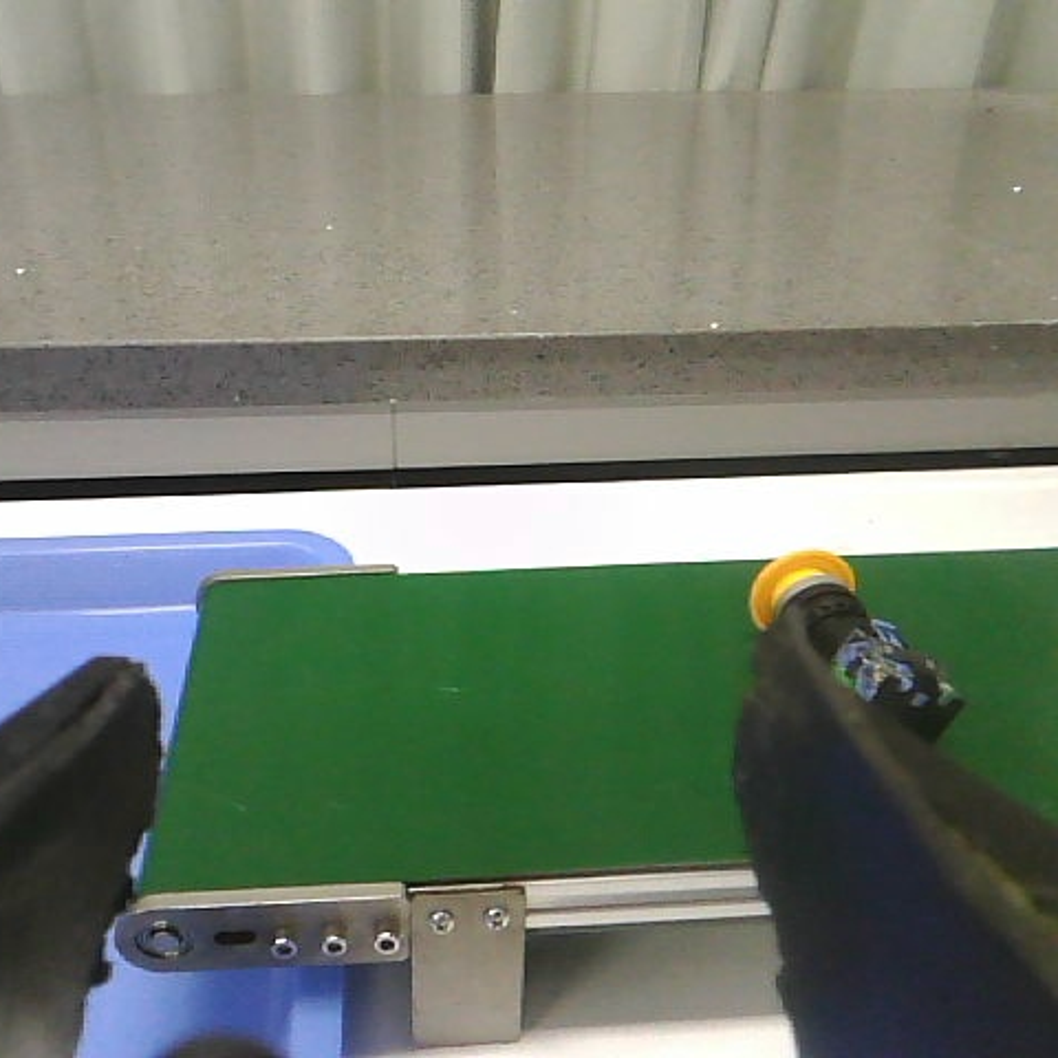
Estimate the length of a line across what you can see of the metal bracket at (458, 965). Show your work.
True size ≈ 3.3 cm
Edge pixels: (413, 965), (523, 965)
Apparent size = 523 − 413 = 110 px
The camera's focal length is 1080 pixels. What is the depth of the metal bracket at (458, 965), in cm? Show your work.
Distance from the camera = focal length × true size ÷ apparent size = 1080 × 3.3 ÷ 110 = 32.4 cm
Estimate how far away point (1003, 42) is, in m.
1.107
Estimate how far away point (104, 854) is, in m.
0.100
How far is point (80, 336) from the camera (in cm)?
57.6
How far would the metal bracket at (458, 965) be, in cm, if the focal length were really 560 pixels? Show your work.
Distance from the camera = focal length × true size ÷ apparent size = 560 × 3.3 ÷ 110 = 16.8 cm
